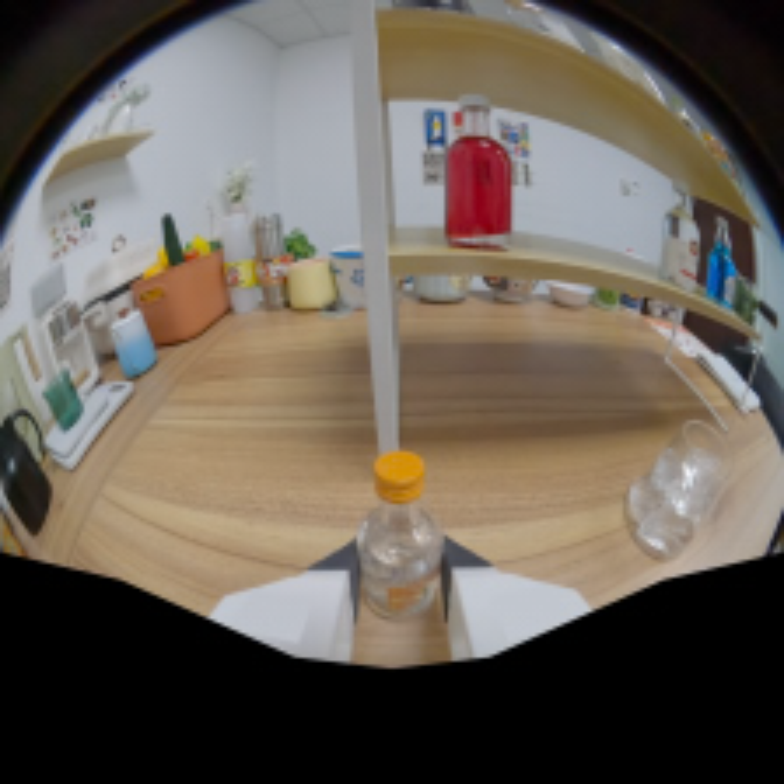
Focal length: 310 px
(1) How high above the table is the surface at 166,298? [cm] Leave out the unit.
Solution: 9.9
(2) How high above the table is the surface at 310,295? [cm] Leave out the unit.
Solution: 3.2
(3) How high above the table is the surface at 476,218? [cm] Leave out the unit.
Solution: 17.6
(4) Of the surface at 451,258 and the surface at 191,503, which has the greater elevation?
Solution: surface at 451,258
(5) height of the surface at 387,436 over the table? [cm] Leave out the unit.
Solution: 4.8
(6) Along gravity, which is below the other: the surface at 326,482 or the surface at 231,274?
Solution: surface at 326,482
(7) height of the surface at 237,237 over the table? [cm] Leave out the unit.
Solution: 16.8
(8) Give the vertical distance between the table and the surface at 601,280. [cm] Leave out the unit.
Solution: 15.3
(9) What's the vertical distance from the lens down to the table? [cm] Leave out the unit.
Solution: 18.1
